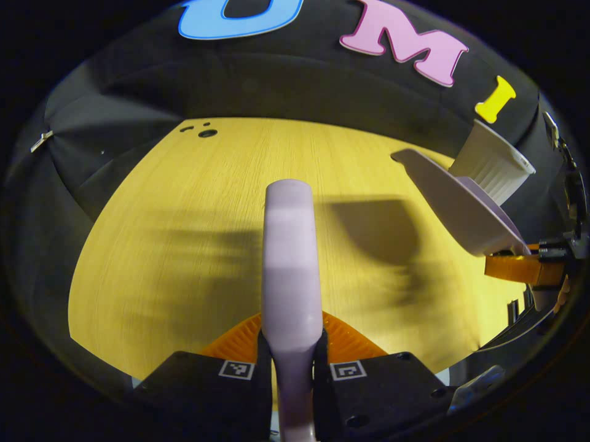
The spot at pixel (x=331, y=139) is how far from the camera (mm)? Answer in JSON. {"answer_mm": 480}
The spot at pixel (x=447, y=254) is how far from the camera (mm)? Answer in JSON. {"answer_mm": 276}
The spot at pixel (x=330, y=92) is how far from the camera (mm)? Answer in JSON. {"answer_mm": 435}
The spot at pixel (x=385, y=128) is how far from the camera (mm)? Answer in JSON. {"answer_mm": 522}
